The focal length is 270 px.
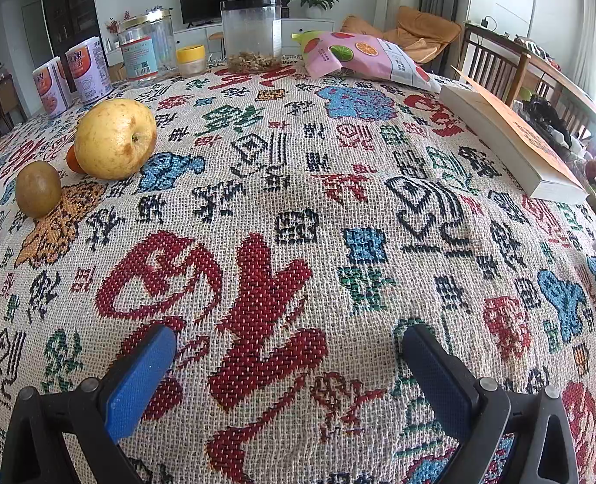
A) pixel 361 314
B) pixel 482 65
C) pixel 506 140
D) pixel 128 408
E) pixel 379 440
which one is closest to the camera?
pixel 128 408

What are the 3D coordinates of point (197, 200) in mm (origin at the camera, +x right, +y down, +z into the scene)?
(-60, -25, 150)

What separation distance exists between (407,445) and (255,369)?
0.239 feet

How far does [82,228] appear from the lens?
13.8 cm

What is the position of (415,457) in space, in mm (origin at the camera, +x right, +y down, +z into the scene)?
(49, 87, 75)

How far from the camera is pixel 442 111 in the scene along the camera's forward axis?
26.8 cm

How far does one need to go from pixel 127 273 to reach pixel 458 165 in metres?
0.26

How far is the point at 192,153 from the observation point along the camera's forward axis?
185mm

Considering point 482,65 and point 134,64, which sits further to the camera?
point 482,65

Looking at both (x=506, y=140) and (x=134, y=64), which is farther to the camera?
(x=134, y=64)

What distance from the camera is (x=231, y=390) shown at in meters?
0.09

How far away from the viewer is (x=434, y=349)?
0.09 meters

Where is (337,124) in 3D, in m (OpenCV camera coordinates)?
(0.035, -0.103, 0.217)

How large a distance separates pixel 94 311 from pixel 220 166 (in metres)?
0.13

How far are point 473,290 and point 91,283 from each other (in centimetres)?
21.5

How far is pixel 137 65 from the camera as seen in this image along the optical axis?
28.9 centimetres

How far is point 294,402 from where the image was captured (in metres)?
0.09

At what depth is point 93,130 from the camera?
5.10 inches

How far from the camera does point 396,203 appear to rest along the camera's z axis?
14.4cm

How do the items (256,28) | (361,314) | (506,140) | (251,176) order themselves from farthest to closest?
(256,28), (506,140), (251,176), (361,314)

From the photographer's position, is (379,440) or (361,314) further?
(361,314)

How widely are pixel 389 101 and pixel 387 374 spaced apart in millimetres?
279

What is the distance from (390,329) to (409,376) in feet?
0.08
